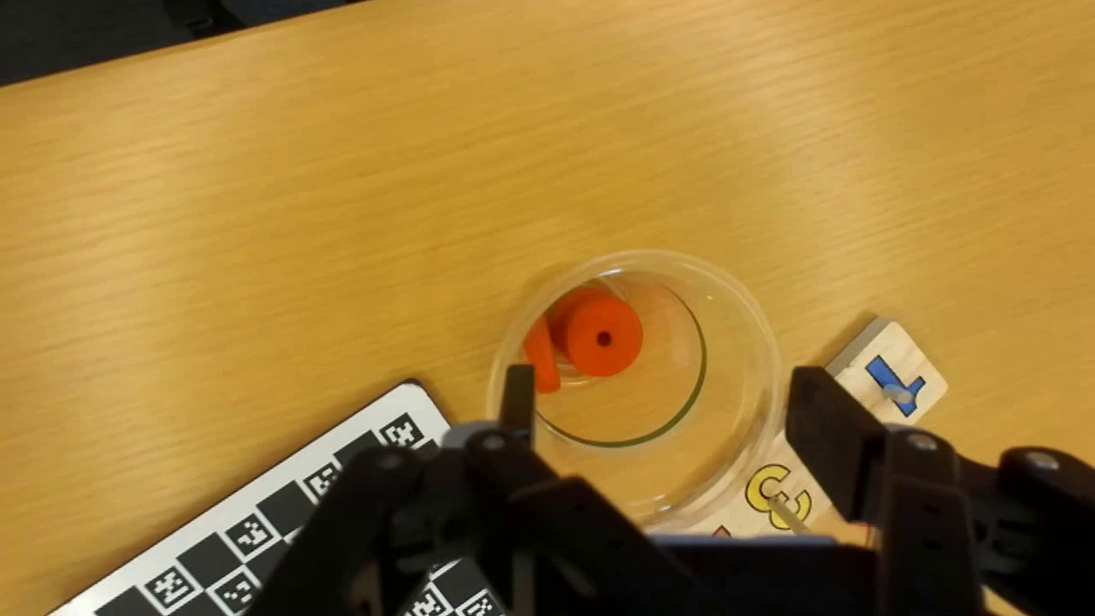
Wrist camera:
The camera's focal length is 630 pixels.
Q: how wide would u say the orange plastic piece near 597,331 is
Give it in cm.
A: 4.2 cm
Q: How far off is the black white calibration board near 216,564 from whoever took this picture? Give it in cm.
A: 27.9 cm
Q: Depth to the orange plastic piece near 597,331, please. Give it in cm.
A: 27.1 cm
